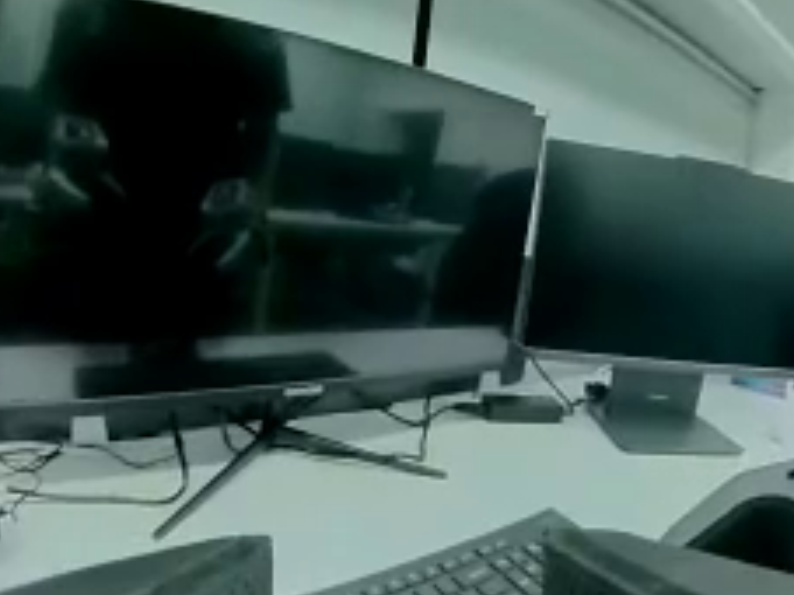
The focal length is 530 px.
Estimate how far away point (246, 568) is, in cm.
9.1
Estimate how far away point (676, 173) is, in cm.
74.4
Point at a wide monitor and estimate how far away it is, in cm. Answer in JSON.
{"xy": [250, 215], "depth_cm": 48.3}
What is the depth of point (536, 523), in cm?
49.8
